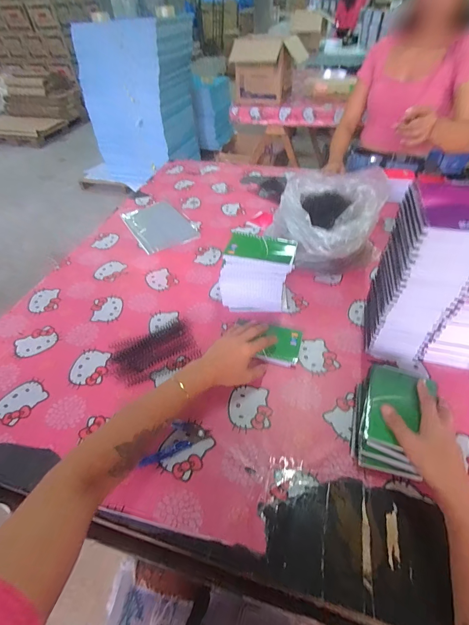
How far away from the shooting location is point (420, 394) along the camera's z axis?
46.4cm

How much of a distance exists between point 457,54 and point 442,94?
9.8cm

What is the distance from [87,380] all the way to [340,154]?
3.982 ft

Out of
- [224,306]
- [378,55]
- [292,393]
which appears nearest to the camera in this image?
[292,393]

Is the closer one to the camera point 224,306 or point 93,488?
point 93,488

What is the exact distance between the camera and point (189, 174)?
4.062 feet

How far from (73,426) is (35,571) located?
26.9 centimetres

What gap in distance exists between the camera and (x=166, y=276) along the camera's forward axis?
78.1cm

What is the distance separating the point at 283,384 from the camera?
0.554 meters

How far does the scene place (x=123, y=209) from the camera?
102.8 cm

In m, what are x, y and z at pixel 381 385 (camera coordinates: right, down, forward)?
(0.233, 0.115, 0.485)

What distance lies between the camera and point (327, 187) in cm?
76.3

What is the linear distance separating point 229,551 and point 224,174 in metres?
1.183

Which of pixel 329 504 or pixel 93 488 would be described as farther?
pixel 329 504

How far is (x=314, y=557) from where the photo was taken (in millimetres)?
386

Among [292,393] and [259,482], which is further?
[292,393]

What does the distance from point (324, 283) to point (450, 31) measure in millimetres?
926

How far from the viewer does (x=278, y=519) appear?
16.33 inches

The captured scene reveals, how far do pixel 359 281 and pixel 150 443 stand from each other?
58.9cm

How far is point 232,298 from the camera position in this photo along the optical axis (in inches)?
26.22

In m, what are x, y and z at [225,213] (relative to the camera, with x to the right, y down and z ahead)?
(-0.031, -0.325, 1.001)

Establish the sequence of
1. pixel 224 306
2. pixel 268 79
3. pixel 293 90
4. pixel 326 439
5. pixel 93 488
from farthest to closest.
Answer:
pixel 293 90
pixel 268 79
pixel 224 306
pixel 326 439
pixel 93 488

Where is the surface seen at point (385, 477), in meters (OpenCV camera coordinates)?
(0.220, 0.240, 0.445)
